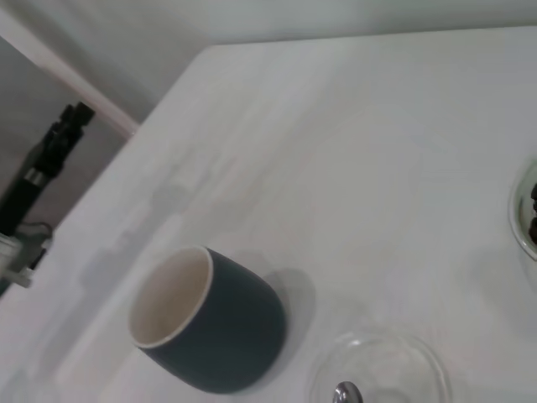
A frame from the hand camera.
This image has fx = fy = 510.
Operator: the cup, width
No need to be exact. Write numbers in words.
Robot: eleven centimetres
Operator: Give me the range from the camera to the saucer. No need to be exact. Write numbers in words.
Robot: thirty-one centimetres
